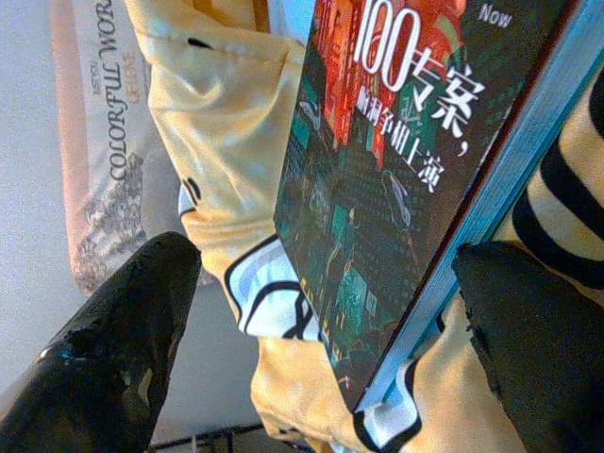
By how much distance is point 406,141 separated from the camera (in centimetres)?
10.7

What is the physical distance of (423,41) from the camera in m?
0.097

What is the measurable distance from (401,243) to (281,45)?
0.523ft

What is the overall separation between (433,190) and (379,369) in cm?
7.4

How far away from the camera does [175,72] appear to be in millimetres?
218

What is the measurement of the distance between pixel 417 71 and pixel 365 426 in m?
0.151

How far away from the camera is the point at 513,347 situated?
74 millimetres

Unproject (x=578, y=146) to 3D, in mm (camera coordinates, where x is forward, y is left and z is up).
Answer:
(81, -60, 16)

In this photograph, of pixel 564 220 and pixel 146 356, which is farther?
pixel 564 220

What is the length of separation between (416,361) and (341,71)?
10.9 centimetres

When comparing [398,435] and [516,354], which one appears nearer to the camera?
[516,354]

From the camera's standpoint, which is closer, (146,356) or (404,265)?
(146,356)

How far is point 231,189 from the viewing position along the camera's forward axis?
10.59 inches

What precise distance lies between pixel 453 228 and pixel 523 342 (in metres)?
0.032

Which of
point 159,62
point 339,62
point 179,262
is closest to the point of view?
point 179,262

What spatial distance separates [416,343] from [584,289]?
53 millimetres

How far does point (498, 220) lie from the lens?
9.3cm

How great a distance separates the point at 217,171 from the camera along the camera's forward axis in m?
0.266

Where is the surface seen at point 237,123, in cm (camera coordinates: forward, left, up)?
(24.1, 4.0, 6.3)

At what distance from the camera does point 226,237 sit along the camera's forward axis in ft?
0.944

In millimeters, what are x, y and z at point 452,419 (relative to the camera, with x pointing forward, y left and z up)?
(114, -46, -60)

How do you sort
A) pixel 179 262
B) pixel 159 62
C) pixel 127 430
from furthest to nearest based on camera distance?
pixel 159 62 → pixel 179 262 → pixel 127 430

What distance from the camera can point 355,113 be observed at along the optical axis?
135 mm
